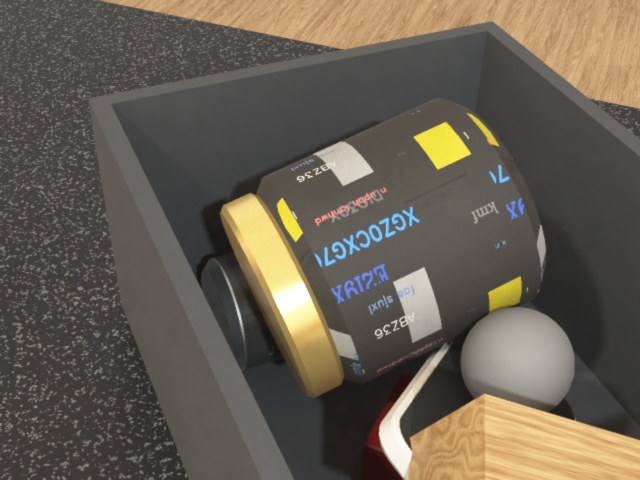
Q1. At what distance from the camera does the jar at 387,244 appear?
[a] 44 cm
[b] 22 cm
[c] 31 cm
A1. c

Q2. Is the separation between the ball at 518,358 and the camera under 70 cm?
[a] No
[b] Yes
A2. b

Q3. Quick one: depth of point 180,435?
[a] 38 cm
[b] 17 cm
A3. a

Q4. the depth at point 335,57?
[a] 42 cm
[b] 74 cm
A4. a

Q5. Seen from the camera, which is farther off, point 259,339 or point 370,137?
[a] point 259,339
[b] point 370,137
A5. a

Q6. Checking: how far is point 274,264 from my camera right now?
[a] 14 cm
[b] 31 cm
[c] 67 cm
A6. b

